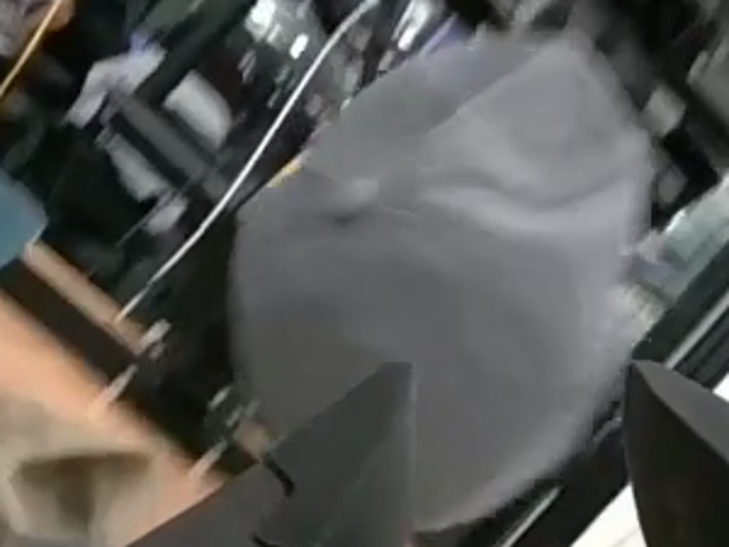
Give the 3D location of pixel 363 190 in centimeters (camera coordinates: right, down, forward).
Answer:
(0.0, -3.3, 31.6)

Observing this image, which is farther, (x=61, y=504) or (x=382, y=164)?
(x=61, y=504)

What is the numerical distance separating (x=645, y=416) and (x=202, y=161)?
51.52 inches

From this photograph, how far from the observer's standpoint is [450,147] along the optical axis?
0.32m

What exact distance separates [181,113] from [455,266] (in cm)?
124.3

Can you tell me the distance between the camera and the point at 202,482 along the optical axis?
72.6 centimetres

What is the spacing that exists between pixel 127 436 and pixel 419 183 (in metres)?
0.48

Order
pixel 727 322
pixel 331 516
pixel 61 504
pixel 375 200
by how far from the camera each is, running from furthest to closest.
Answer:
1. pixel 727 322
2. pixel 61 504
3. pixel 375 200
4. pixel 331 516

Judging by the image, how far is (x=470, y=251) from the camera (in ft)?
1.00

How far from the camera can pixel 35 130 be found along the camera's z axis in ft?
10.05

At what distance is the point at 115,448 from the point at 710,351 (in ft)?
1.78

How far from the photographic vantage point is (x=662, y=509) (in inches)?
3.22

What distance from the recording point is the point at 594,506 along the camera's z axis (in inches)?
30.73

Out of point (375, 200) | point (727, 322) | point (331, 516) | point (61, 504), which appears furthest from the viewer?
point (727, 322)

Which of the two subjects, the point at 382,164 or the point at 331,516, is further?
the point at 382,164

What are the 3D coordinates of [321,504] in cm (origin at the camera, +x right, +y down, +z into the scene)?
(-0.3, 1.9, 6.7)

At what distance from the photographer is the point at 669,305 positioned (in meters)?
3.90

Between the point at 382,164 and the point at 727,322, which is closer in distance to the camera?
the point at 382,164

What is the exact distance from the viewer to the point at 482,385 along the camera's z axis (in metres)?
0.31

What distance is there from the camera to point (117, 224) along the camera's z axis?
2983mm

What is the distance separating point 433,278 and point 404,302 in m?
0.01

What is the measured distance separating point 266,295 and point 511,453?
119 millimetres

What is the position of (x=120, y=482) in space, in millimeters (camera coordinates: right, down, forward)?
(-156, 134, 520)
